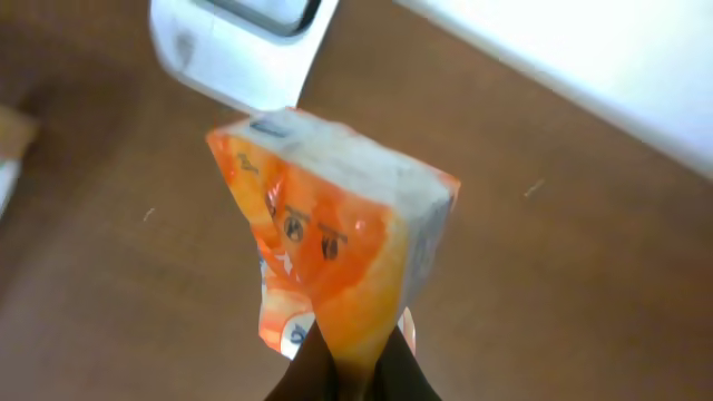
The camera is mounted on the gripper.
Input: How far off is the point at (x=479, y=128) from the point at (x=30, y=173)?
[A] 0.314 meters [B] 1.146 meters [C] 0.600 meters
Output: A
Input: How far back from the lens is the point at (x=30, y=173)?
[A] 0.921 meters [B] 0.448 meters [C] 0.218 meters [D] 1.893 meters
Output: C
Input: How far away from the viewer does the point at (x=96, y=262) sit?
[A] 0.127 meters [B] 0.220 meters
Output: B
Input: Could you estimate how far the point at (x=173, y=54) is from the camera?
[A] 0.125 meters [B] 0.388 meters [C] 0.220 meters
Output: C
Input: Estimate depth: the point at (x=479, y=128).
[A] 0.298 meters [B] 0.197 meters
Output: A
